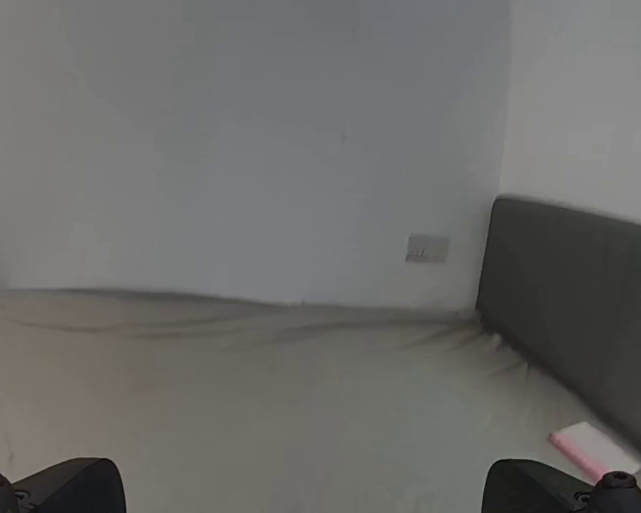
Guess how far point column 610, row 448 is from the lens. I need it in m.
0.686 metres.
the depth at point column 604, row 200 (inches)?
37.9 inches.
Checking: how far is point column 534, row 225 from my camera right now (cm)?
120.4 centimetres.
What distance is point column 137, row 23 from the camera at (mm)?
1190 millimetres.
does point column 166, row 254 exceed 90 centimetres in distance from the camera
Yes.
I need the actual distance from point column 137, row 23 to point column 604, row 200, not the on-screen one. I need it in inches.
65.5 inches.
